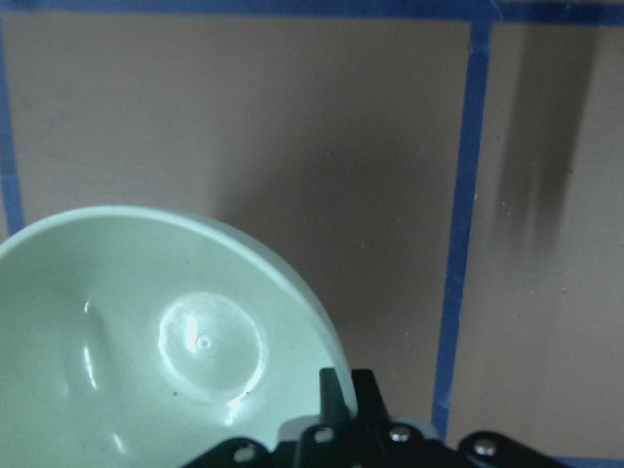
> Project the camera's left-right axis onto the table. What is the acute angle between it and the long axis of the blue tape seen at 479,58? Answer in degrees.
88 degrees.
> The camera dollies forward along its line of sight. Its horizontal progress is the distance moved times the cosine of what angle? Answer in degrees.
76 degrees.
